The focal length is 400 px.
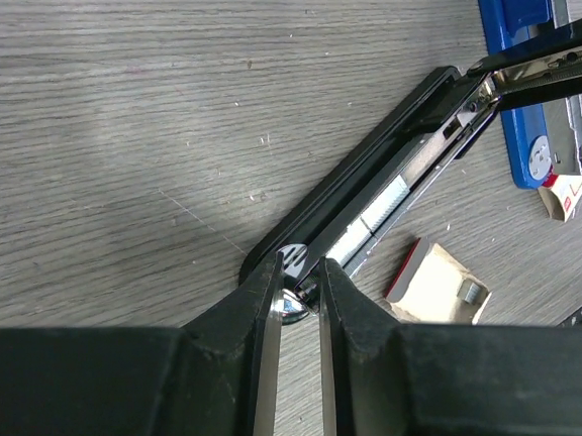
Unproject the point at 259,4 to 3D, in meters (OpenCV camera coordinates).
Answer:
(-0.012, -0.079, 0.145)

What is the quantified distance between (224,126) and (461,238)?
0.16m

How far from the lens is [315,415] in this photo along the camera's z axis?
0.20 m

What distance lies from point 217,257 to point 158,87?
65 millimetres

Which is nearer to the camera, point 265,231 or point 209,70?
point 209,70

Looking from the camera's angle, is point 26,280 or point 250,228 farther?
point 250,228

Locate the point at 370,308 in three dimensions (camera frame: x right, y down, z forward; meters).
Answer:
(0.019, 0.021, 0.093)

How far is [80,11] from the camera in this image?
117 millimetres

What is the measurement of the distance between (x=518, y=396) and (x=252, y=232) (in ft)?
0.44

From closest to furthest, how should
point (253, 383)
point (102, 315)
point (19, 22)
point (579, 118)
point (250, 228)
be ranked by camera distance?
point (253, 383), point (19, 22), point (102, 315), point (250, 228), point (579, 118)

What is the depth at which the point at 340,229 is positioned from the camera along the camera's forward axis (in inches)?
6.06

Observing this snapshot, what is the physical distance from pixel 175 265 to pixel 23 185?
0.05 m

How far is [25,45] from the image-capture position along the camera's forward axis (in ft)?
0.37

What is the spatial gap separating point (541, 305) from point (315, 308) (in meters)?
0.24

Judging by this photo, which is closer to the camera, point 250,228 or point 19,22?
point 19,22

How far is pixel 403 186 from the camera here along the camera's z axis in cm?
16.5

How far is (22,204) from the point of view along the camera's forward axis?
0.12 metres

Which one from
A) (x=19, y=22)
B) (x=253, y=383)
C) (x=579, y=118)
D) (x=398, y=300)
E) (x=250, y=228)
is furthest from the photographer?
(x=579, y=118)

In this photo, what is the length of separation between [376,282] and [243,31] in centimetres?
13.1

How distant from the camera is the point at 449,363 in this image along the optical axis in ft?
0.11

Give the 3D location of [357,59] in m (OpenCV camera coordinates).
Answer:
(0.029, -0.070, 0.172)

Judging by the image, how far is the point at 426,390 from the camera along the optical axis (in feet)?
0.10

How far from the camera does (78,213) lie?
0.13 metres
